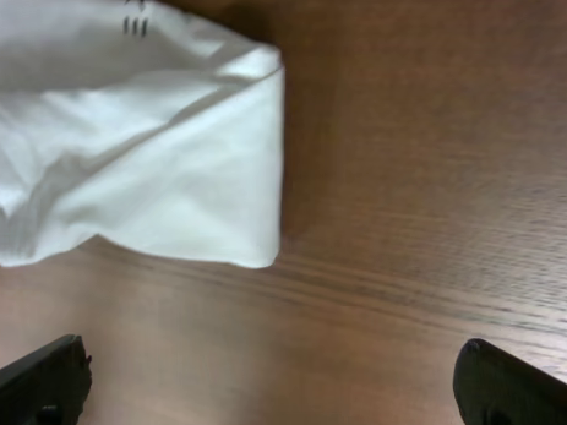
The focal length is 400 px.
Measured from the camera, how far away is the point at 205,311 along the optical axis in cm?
29.3

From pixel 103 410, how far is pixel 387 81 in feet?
1.419

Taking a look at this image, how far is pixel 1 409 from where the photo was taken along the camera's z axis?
2.53 inches

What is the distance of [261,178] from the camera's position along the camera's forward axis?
0.665 ft

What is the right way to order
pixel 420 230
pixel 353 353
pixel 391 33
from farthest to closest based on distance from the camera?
pixel 353 353
pixel 420 230
pixel 391 33

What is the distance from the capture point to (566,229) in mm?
185

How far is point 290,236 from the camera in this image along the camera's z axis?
0.238 metres

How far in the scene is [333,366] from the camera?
272 mm

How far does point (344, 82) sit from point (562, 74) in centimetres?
8.8

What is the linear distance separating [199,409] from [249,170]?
0.255 meters

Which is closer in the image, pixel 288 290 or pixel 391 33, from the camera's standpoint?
pixel 391 33

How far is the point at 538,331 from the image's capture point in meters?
0.211

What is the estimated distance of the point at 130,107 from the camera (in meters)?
0.204

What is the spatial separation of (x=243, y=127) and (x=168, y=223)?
0.232 feet

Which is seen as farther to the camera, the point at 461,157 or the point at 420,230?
the point at 420,230

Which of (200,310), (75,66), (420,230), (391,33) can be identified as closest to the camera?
(391,33)

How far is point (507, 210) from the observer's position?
0.622 ft

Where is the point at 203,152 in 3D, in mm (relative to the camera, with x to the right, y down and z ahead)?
(-41, -31, 204)

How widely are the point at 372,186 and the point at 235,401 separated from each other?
225 mm

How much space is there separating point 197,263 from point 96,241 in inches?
3.54

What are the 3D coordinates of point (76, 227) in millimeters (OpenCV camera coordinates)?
(-124, 9, 234)

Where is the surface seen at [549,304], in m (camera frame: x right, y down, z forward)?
(0.134, 0.046, 0.203)
